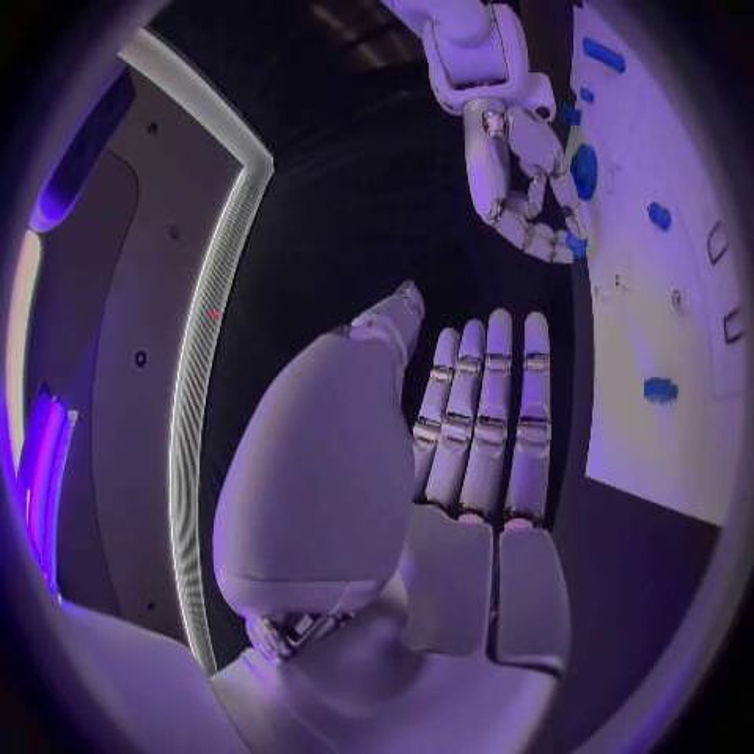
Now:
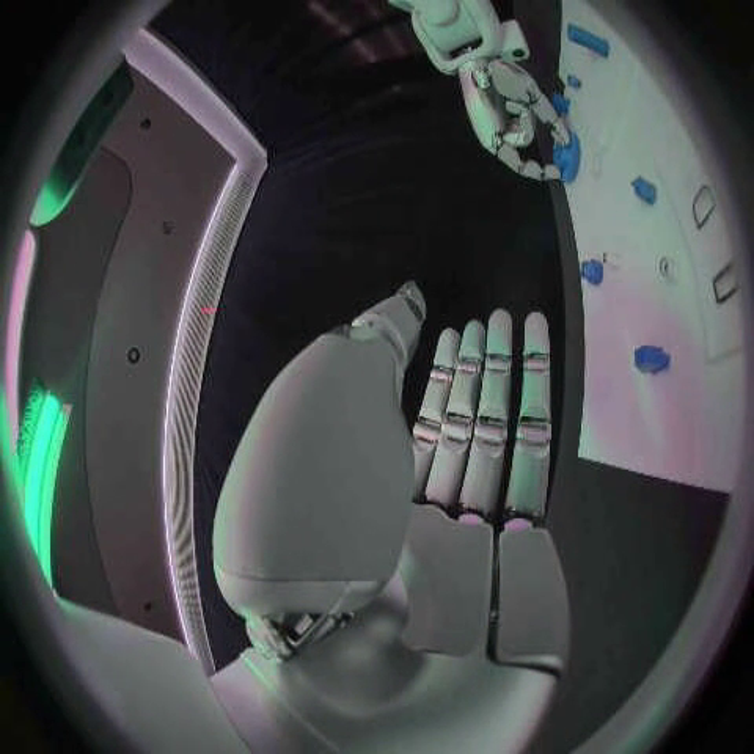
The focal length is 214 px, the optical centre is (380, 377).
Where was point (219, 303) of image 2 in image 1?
[225, 309]
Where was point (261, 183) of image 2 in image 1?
[268, 187]
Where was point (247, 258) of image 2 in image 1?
[253, 263]
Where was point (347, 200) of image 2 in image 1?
[354, 206]
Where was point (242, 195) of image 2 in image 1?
[248, 201]
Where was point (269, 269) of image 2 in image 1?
[275, 275]
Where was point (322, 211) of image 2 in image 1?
[329, 217]
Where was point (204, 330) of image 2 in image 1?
[211, 336]
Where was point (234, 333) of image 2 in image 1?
[241, 338]
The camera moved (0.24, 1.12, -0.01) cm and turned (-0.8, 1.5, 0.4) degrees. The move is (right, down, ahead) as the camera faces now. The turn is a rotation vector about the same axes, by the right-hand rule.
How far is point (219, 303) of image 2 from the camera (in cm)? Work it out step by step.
Match in image 1: (225, 309)
Lens distortion: too large to triangulate
Depth ≈ 99.8 cm
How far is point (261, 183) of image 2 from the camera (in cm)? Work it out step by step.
Match in image 1: (268, 187)
Lens distortion: too large to triangulate
Depth ≈ 118.5 cm
